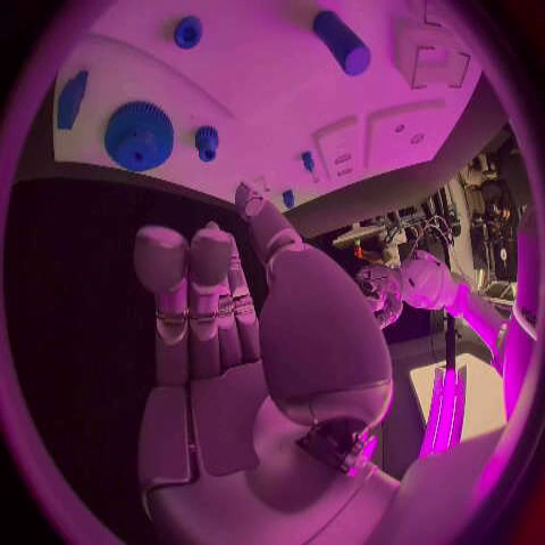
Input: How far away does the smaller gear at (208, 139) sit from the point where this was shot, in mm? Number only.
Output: 108
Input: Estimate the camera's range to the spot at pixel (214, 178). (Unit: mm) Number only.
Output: 181
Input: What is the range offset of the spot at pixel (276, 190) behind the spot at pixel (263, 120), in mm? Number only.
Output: 137
